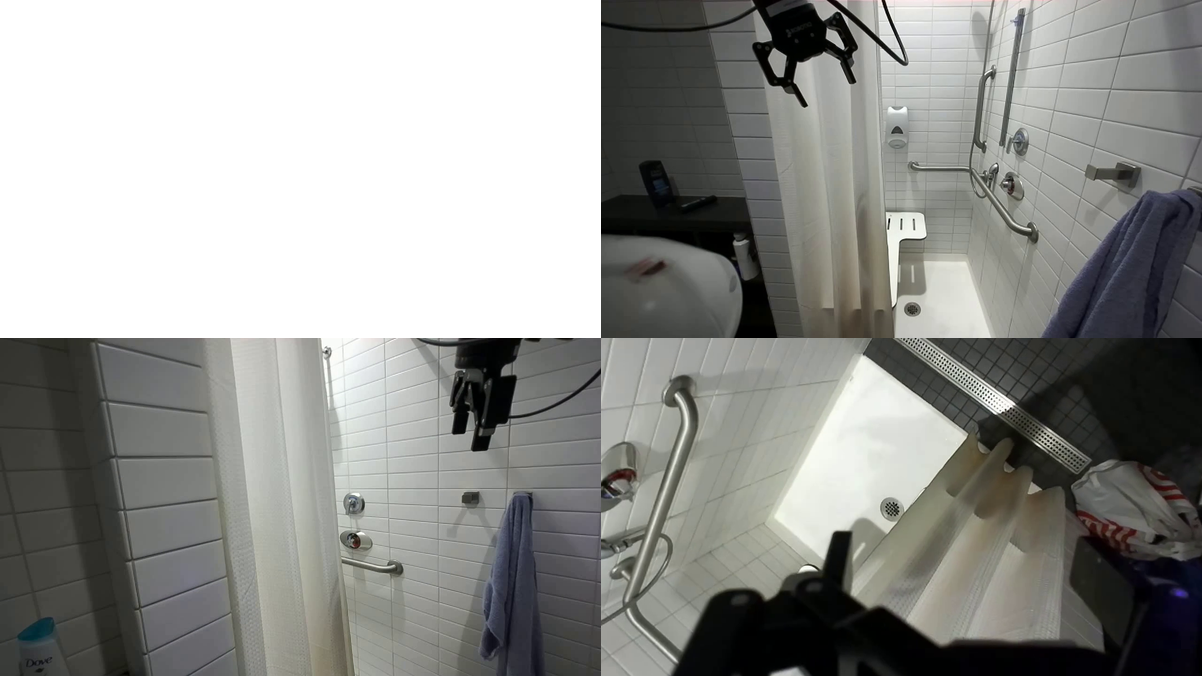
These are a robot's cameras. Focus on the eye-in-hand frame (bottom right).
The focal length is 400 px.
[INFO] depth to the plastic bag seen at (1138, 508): 134.9 centimeters
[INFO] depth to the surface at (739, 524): 182.3 centimeters
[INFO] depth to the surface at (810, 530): 208.5 centimeters
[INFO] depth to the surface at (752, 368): 111.2 centimeters
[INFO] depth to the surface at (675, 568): 156.3 centimeters
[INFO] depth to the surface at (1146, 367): 137.1 centimeters
